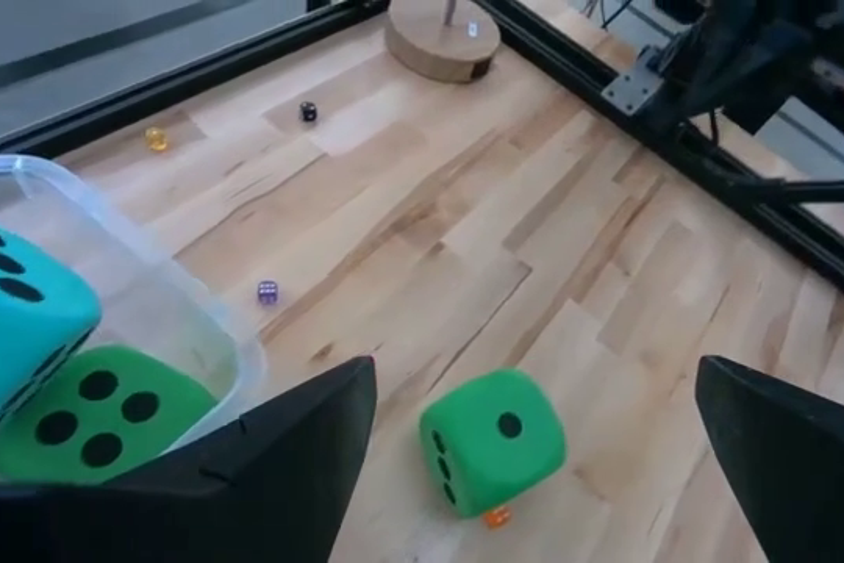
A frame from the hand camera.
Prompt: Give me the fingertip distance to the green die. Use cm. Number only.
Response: 22.8

